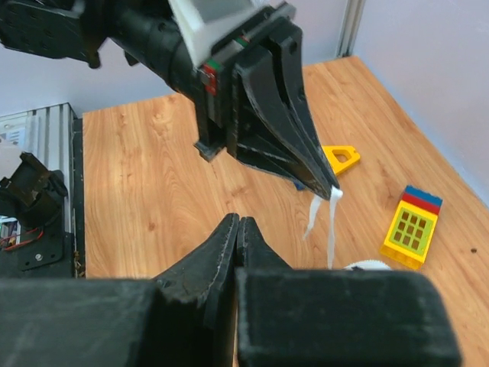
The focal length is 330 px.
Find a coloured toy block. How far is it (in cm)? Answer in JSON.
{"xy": [407, 241], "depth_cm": 52.1}
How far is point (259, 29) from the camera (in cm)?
18.5
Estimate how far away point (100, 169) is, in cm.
65.8
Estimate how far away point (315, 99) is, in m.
0.772
